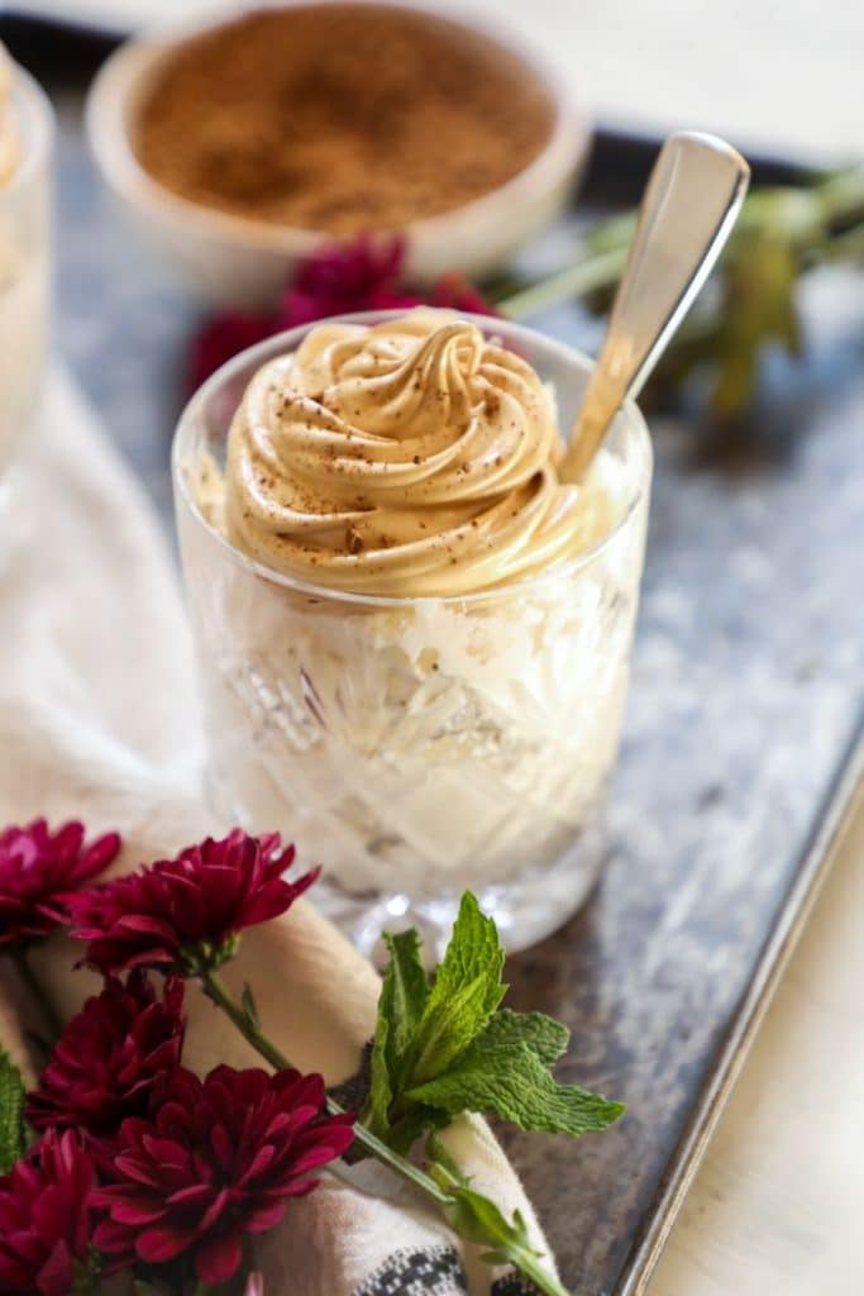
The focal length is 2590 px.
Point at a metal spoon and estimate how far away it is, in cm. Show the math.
Location: (660, 276)
Edge pixels: (571, 481), (717, 139)
Span in pixels = sqrt((717 - 571)^2 + (481 - 139)^2) = 372 px
True span: about 6.4 cm
Distance from the camera = focal length * true span / span in pixels = 2590 * 6.4 / 372 = 44.6 cm
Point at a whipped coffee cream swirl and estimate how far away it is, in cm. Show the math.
Location: (401, 465)
Edge pixels: (230, 441), (615, 506)
Span in pixels = sqrt((615 - 230)^2 + (506 - 441)^2) = 390 px
True span: about 6.4 cm
Distance from the camera = focal length * true span / span in pixels = 2590 * 6.4 / 390 = 42.5 cm
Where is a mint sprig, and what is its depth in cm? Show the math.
Location: (468, 1044)
Edge pixels: (385, 972), (574, 1135)
Span in pixels = sqrt((574 - 385)^2 + (1135 - 972)^2) = 250 px
True span: about 3.9 cm
Distance from the camera = focal length * true span / span in pixels = 2590 * 3.9 / 250 = 40.4 cm
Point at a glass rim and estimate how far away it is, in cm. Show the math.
Location: (396, 599)
Edge pixels: (171, 451), (649, 482)
Span in pixels = sqrt((649 - 171)^2 + (482 - 451)^2) = 479 px
True span: about 8.2 cm
Distance from the camera = focal length * true span / span in pixels = 2590 * 8.2 / 479 = 44.3 cm
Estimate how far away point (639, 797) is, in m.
0.505
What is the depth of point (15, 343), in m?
0.538
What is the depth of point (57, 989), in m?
0.442
